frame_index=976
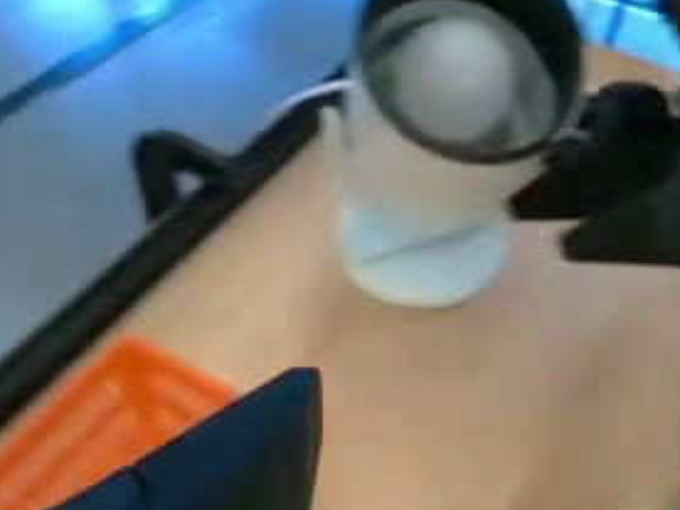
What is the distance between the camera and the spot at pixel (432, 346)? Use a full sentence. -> From where the picture was taken, the spot at pixel (432, 346) is about 17.9 inches away.
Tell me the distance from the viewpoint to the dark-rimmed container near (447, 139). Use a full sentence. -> Relative to the camera, the dark-rimmed container near (447, 139) sits at a depth of 14.8 inches.
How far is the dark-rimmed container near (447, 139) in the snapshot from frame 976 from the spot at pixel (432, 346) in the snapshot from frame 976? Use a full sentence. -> The 3D distance between the dark-rimmed container near (447, 139) in the snapshot from frame 976 and the spot at pixel (432, 346) in the snapshot from frame 976 comes to 5.3 inches.
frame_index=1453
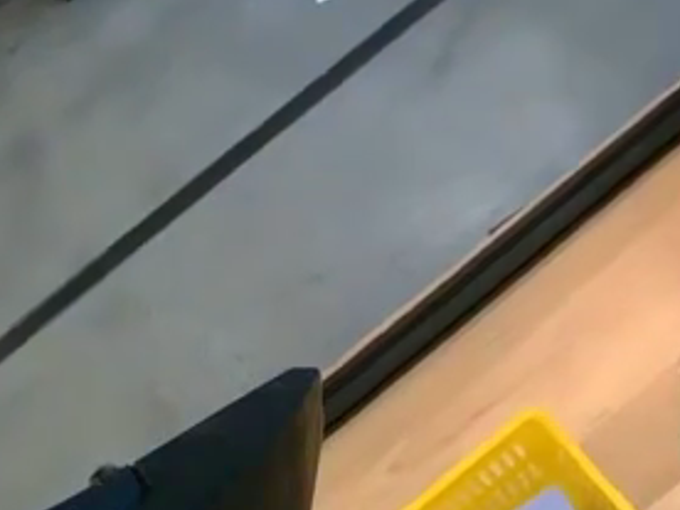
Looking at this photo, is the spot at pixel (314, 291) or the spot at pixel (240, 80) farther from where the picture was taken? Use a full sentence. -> Comparing the spot at pixel (314, 291) with the spot at pixel (240, 80), the object at greater depth is the spot at pixel (240, 80).
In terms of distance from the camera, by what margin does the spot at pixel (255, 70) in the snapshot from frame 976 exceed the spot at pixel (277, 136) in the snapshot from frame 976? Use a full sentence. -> The range offset of the spot at pixel (255, 70) in the snapshot from frame 976 beyond the spot at pixel (277, 136) in the snapshot from frame 976 is 63.8 inches.
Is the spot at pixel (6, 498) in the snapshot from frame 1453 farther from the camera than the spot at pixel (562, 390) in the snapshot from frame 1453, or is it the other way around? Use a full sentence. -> Comparing the spot at pixel (562, 390) in the snapshot from frame 1453 and the spot at pixel (6, 498) in the snapshot from frame 1453, the more distant object is the spot at pixel (6, 498) in the snapshot from frame 1453.
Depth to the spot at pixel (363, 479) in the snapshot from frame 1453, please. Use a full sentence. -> Measured from the camera, the spot at pixel (363, 479) in the snapshot from frame 1453 is 17.3 inches away.
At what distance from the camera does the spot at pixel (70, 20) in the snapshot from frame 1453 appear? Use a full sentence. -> The depth of the spot at pixel (70, 20) in the snapshot from frame 1453 is 102.4 inches.
